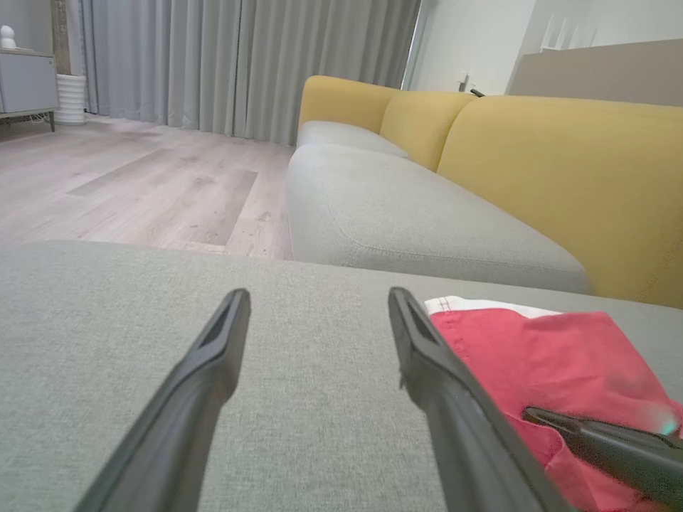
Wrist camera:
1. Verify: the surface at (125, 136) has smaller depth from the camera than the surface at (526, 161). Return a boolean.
False
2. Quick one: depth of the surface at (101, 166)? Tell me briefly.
It's roughly 5.8 feet from the lens.
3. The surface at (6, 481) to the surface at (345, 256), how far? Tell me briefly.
That's roughly 1.7 feet.
